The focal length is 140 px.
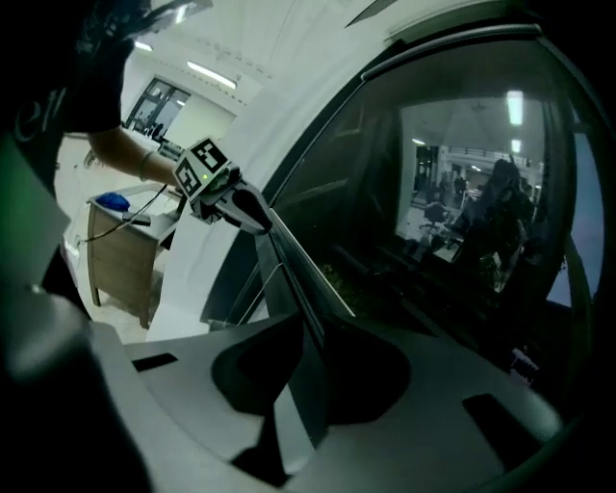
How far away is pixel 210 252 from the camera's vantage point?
552 mm

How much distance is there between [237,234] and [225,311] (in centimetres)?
43.5

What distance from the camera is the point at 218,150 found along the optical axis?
0.629 ft

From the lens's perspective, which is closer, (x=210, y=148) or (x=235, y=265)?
(x=210, y=148)

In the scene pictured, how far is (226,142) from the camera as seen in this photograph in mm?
416

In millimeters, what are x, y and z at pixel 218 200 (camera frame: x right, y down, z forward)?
(-150, -69, 218)

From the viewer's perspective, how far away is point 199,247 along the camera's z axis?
20.75 inches

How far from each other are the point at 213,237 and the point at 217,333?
23.25 inches

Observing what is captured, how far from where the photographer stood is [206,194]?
0.203m

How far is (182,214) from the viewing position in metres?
0.453

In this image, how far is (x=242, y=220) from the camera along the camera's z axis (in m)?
0.239

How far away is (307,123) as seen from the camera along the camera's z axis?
48.4 cm

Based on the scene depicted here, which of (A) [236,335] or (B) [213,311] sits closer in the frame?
(A) [236,335]

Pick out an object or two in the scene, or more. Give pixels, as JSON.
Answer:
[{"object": "wooden cabinet", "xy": [119, 251]}, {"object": "bar", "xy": [298, 270]}]

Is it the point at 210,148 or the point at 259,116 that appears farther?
the point at 259,116

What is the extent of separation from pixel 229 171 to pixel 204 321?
0.815 m

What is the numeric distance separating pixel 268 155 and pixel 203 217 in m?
0.388

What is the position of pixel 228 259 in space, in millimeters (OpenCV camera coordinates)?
(-346, 76, 586)
